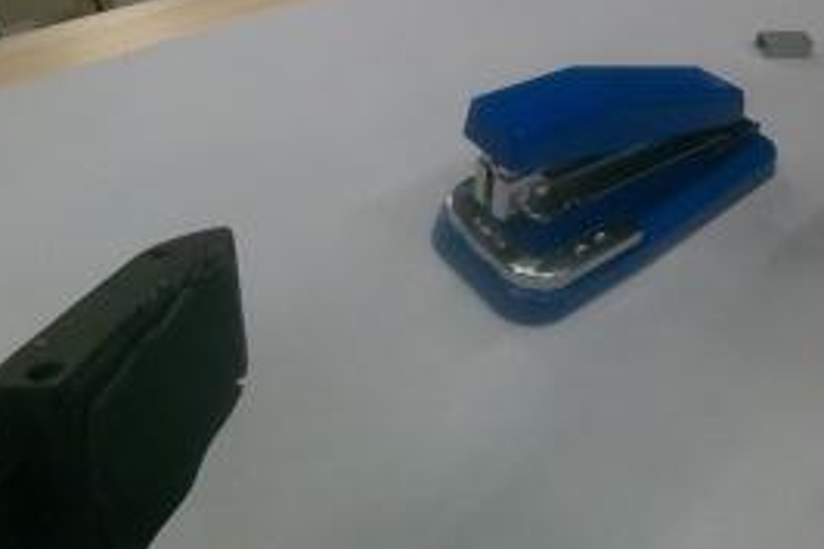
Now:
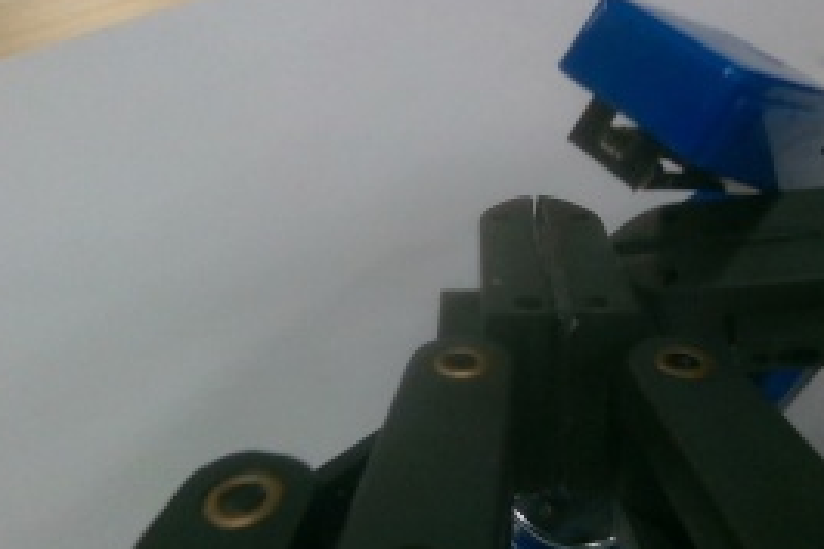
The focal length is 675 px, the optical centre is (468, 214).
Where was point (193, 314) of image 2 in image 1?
[293, 190]
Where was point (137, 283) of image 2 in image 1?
[255, 173]
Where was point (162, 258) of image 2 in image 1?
[270, 160]
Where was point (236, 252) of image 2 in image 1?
[319, 157]
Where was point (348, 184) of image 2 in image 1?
[393, 120]
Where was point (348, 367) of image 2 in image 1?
[395, 217]
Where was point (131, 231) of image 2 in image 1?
[248, 146]
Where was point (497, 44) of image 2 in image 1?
[500, 36]
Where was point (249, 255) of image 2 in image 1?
[328, 159]
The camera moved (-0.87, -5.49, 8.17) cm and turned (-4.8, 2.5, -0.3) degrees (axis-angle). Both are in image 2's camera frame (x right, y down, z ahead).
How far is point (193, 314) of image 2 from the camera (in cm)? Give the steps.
In image 1: (293, 190)
Lens distortion: small
With the camera's turn undone = (293, 190) rotated by (4.8, -2.5, 0.3) degrees = (260, 131)
Shift in y = 131 - 314 = -183 px
Pixels from centre = 131 - 214 = -83 px
Depth = (focal length * move down - pixels from centre * move ahead) / shift = (675 * (-5.49) - (-83) * 8.17) / (-183) = (-3705.75 - (-678.11)) / (-183) = -3027.64 / (-183) = 16.5 cm
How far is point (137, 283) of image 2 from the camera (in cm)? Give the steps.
In image 1: (255, 173)
Lens distortion: small
With the camera's turn undone = (255, 173) rotated by (4.8, -2.5, 0.3) degrees = (220, 114)
Shift in y = 114 - 283 = -169 px
Pixels from centre = 114 - 214 = -100 px
Depth = (focal length * move down - pixels from centre * move ahead) / shift = (675 * (-5.49) - (-100) * 8.17) / (-169) = (-3705.75 - (-817)) / (-169) = -2888.75 / (-169) = 17.1 cm
